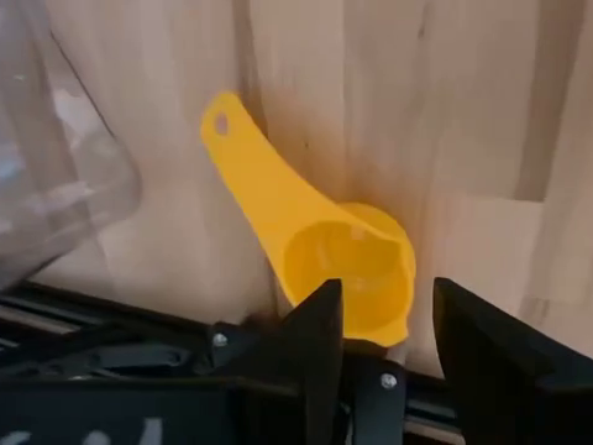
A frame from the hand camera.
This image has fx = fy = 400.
Operator: Report the distance the basket @ <30, 161> lies ahead of the fingertips along the gripper's heading. Answer in inches. Round it.
Robot: About 7 in.
Operator: Report the distance the yellow cup @ <320, 241> lies ahead of the fingertips along the gripper's heading. Answer in inches. Round it.
Robot: About 3 in.
Operator: lateral delta fingertips to the basket @ <30, 161>
Answer in inches. Round it.
Robot: Left: 9 in.
